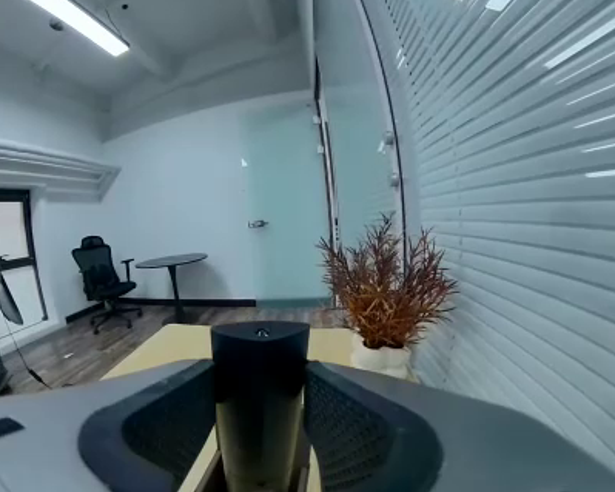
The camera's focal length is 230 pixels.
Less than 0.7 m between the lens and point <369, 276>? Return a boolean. true
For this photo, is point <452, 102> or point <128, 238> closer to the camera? point <452, 102>
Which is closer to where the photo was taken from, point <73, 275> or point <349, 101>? point <349, 101>
